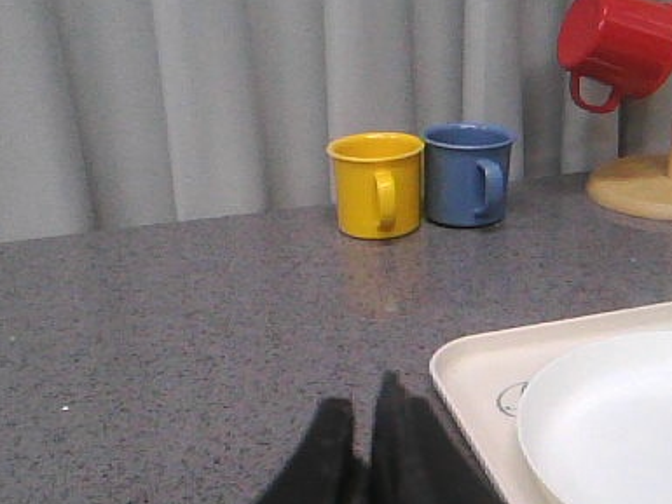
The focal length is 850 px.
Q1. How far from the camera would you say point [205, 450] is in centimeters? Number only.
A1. 42.6

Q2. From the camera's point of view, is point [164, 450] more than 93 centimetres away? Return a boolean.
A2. False

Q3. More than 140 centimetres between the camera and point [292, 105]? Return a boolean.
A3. False

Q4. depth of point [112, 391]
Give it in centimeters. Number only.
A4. 48.7

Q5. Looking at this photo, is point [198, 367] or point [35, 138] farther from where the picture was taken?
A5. point [35, 138]

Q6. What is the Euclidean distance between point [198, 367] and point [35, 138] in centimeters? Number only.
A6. 28.8

